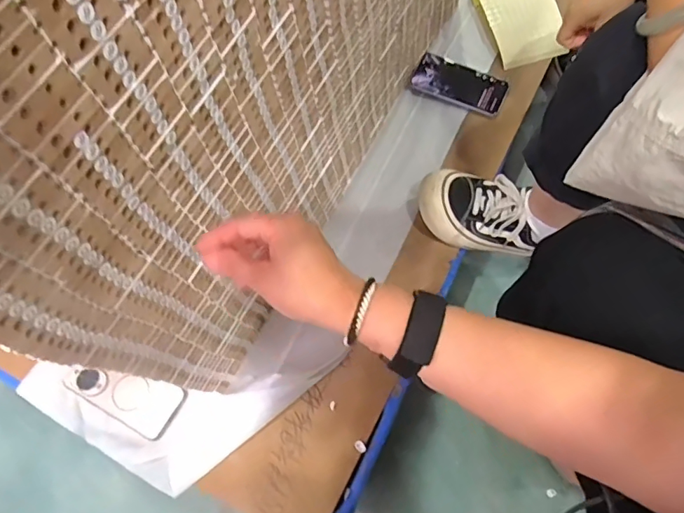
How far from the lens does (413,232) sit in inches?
31.26

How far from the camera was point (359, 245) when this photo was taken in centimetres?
81.3

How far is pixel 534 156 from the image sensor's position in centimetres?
57.0

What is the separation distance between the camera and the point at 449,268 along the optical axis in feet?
2.54

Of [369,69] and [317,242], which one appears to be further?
[369,69]

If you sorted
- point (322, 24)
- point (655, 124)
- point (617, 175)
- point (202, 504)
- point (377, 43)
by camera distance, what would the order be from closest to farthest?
point (655, 124) < point (617, 175) < point (322, 24) < point (377, 43) < point (202, 504)

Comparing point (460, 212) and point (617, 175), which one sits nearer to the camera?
point (617, 175)

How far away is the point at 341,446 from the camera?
0.69 metres

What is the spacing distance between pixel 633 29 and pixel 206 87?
0.36 m

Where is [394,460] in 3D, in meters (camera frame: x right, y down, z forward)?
(0.087, 0.332, 0.803)

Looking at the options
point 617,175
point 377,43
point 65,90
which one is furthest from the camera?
point 377,43

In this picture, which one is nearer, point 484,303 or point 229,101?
point 229,101

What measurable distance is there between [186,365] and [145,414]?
0.19 metres

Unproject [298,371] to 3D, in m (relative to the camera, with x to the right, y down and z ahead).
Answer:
(-0.061, 0.164, 0.713)

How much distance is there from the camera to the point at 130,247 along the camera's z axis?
0.41m

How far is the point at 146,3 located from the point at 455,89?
69.2 cm

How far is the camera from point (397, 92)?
882 mm

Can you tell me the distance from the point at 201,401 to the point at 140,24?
53.0cm

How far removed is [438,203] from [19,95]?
54.5cm

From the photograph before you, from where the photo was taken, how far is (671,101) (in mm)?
352

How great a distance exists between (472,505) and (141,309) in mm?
607

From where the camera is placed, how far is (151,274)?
1.471 ft

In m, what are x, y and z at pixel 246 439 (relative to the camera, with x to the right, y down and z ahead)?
(-0.127, 0.245, 0.681)
